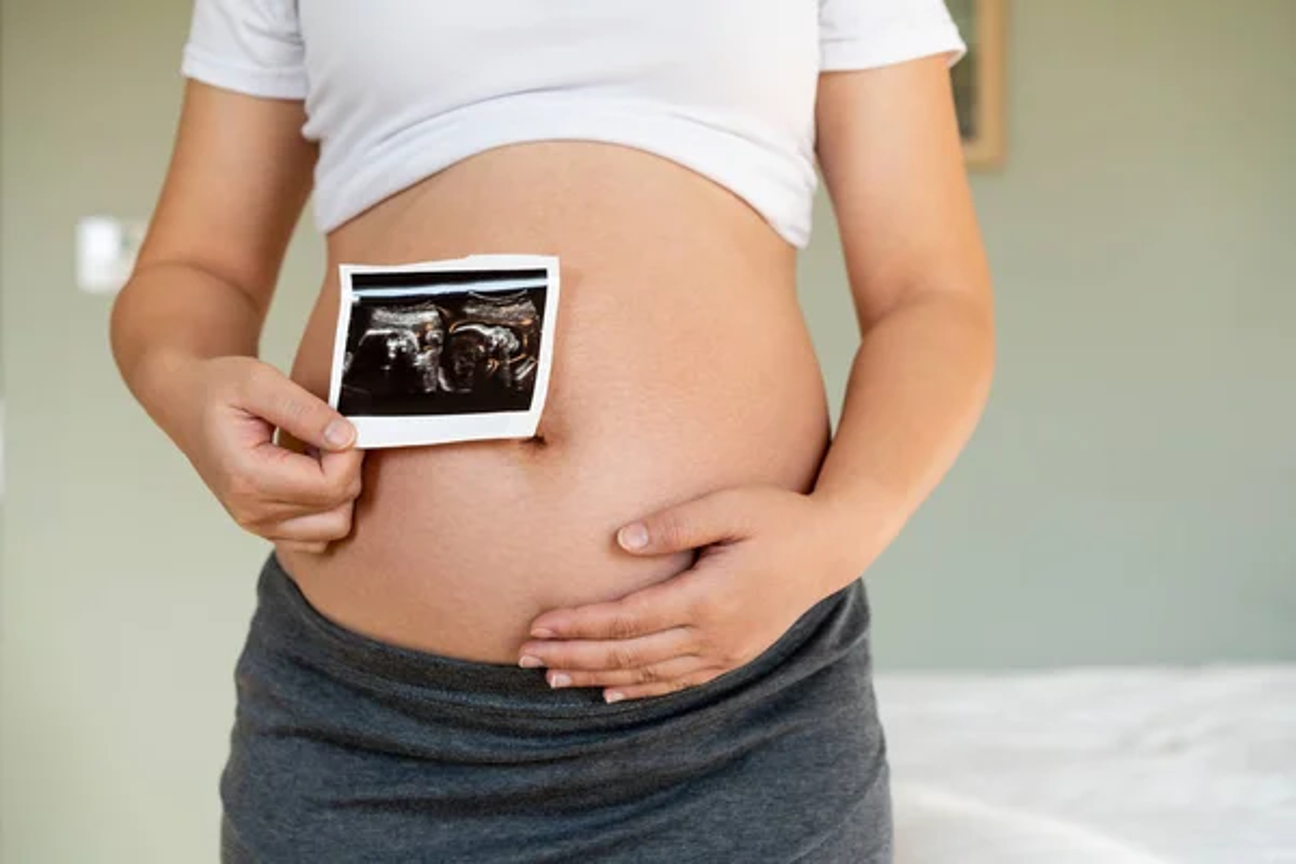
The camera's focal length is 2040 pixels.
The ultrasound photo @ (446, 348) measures 107 millimetres across.
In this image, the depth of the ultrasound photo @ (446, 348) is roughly 945 millimetres.
